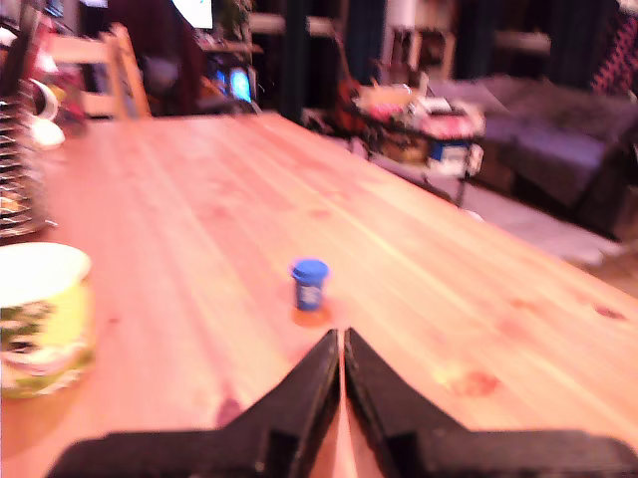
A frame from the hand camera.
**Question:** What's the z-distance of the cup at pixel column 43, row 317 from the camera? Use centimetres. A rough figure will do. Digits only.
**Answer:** 28

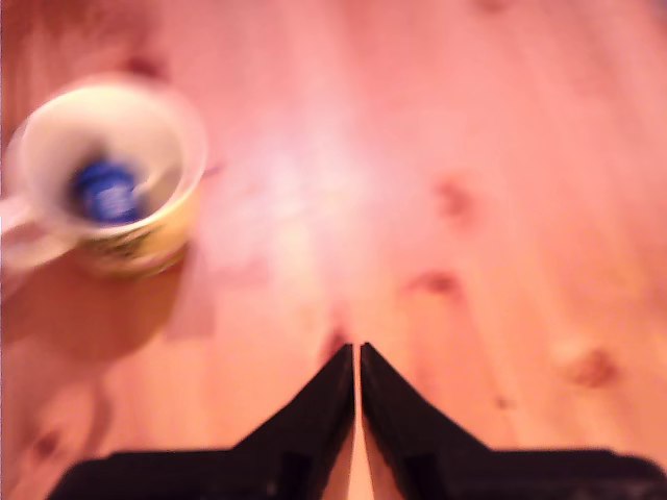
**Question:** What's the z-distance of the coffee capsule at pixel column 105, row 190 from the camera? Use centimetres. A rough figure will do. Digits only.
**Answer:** 27

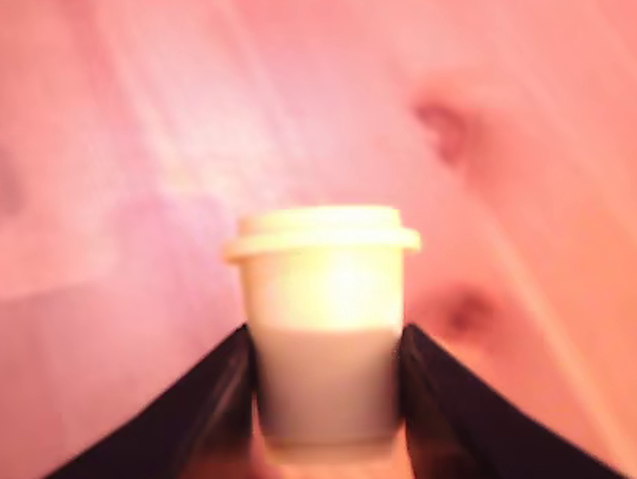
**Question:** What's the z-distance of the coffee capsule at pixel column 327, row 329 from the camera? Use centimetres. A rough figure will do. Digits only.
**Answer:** 11

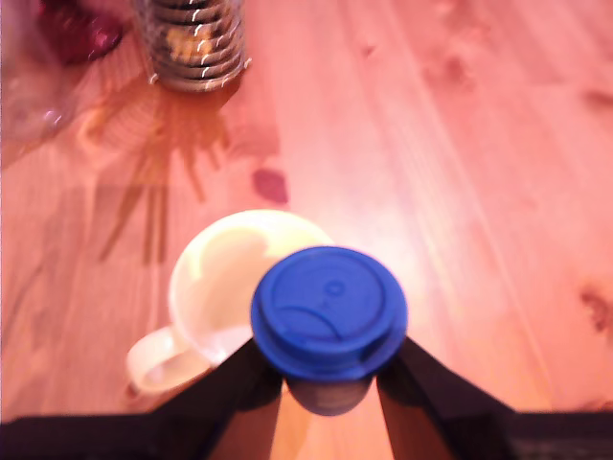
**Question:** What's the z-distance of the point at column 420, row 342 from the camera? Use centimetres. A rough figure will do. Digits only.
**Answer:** 27

